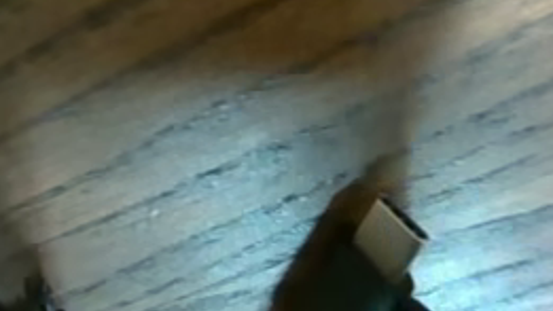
Looking through the camera, the spot at [87, 138] is about eight centimetres away.
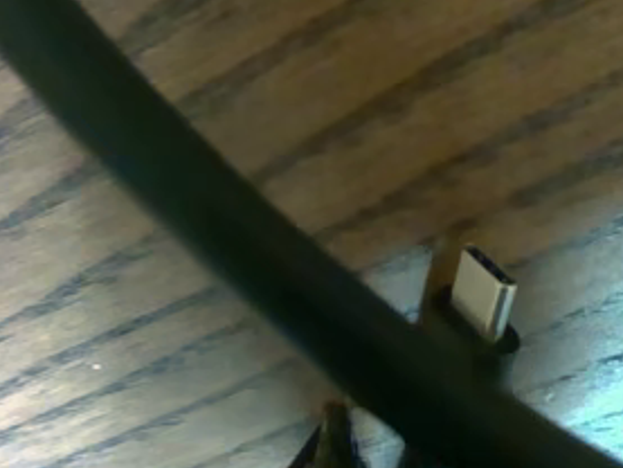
Looking through the camera, the spot at [583, 266] is about eight centimetres away.
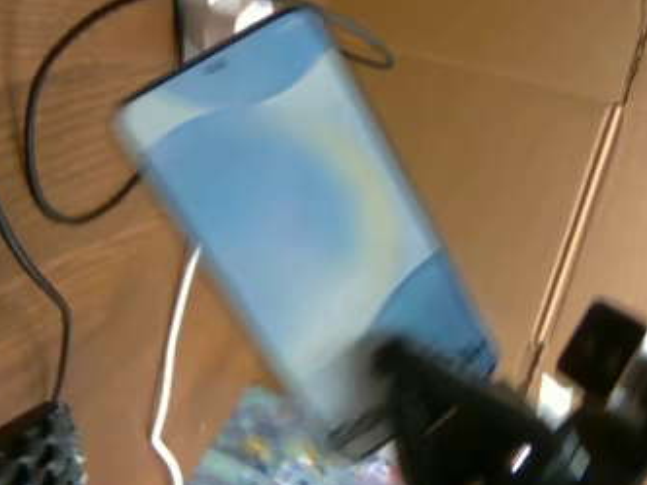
Looking through the camera, the spot at [174, 413] is about seventy-one centimetres away.
